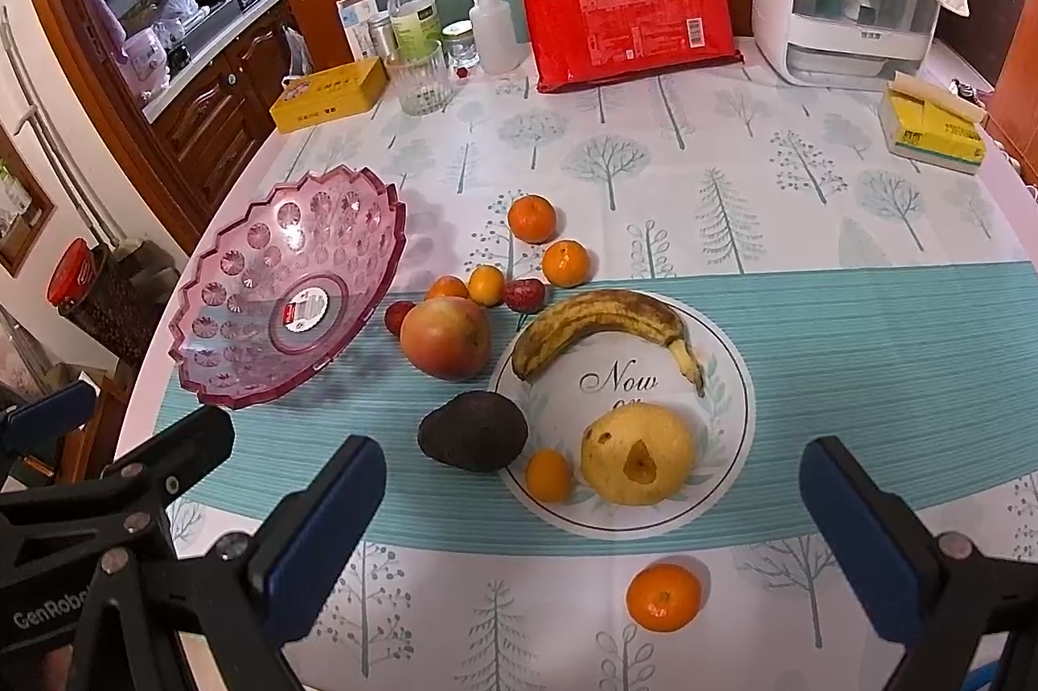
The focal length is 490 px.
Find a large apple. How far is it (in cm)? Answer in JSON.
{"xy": [444, 338], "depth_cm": 33.9}
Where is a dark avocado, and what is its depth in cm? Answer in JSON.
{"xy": [472, 431], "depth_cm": 30.9}
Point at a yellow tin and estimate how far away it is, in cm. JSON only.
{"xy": [327, 93], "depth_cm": 62.0}
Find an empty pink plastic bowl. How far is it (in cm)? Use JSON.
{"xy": [295, 290], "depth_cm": 45.0}
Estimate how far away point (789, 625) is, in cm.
25.3
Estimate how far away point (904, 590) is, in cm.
6.2
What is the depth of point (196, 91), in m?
1.07
